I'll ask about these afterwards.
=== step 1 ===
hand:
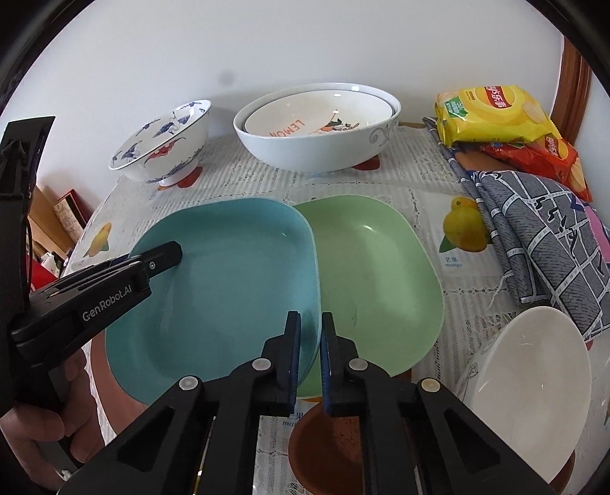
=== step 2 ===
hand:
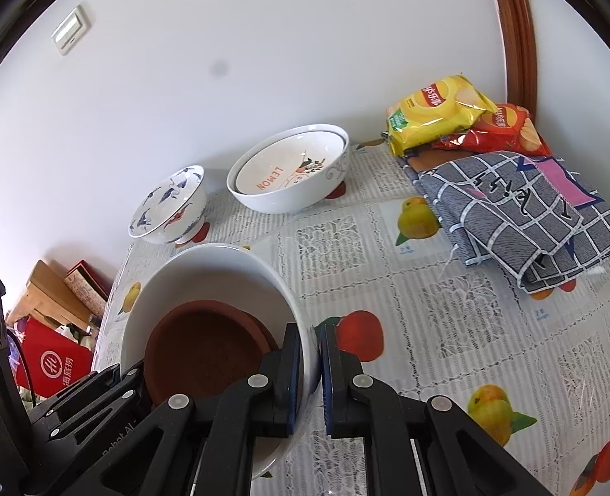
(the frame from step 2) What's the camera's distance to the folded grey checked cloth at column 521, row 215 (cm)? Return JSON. {"result_cm": 21.0}
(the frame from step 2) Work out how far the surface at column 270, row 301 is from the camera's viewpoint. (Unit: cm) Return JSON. {"result_cm": 13.2}
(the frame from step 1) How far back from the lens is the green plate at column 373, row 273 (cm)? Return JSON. {"result_cm": 18.0}
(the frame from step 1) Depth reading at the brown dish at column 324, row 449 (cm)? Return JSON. {"result_cm": 10.2}
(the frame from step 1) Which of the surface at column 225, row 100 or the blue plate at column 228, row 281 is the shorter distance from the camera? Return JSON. {"result": "blue plate at column 228, row 281"}
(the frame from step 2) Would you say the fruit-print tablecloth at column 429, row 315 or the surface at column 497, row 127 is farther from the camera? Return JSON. {"result": "surface at column 497, row 127"}
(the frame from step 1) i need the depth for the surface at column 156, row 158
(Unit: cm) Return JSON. {"result_cm": 22.3}
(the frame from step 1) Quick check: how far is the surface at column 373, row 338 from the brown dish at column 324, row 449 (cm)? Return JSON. {"result_cm": 8.1}
